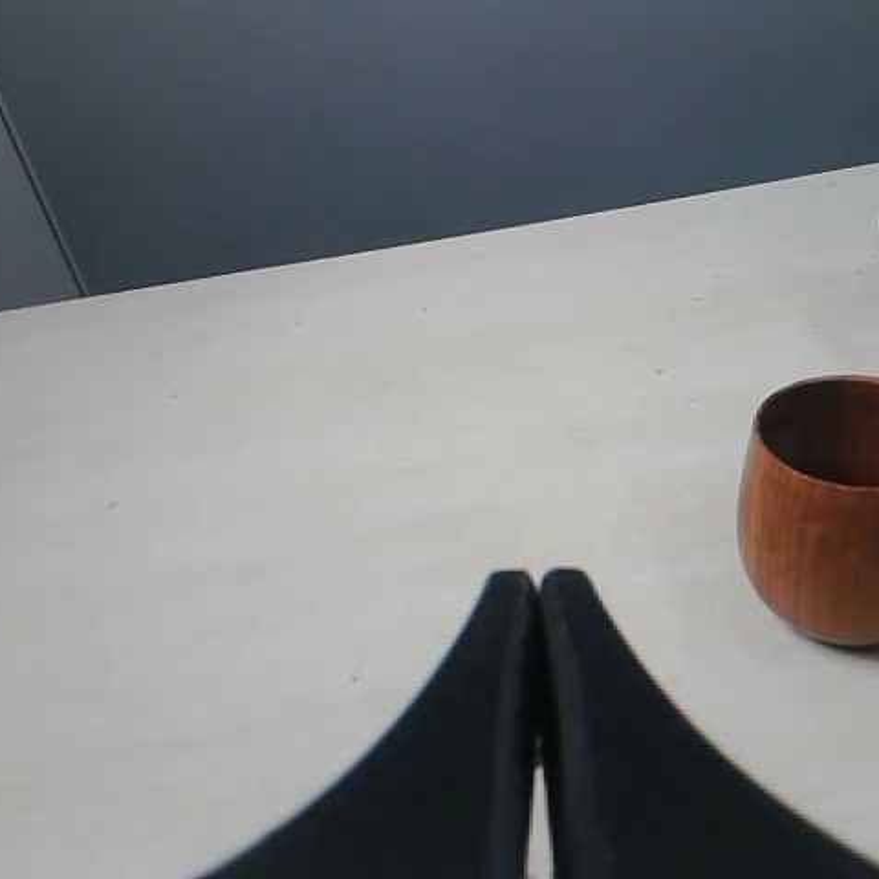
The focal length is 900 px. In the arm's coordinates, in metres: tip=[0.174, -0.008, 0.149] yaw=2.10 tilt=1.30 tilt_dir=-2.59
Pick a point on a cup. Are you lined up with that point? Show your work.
Cup: pixel (852, 531)
Where the gripper would land, going straight down: below the image
Gap right in the image ~ 0.091 m
Gap up in the image ~ 0.126 m
Image right, in the arm's axes = (cos(yaw), sin(yaw)) = (cos(2.10), sin(2.10)) = (-0.505, 0.863)
Image up, in the arm's axes = (-sin(yaw), cos(yaw)) = (-0.863, -0.505)
Move = gap right * image right + gap up * image up = 0.091 * (-0.505, 0.863) + 0.126 * (-0.863, -0.505) = (-0.155, 0.015) m
Target = tip + move = (0.174, -0.008) + (-0.155, 0.015) = (0.019, 0.007) m
Length of the move = sqrt((-0.155)**2 + 0.015**2) = 0.156 m
Lined up (within 0.02 m)? 0.156 >= 0.02, so no
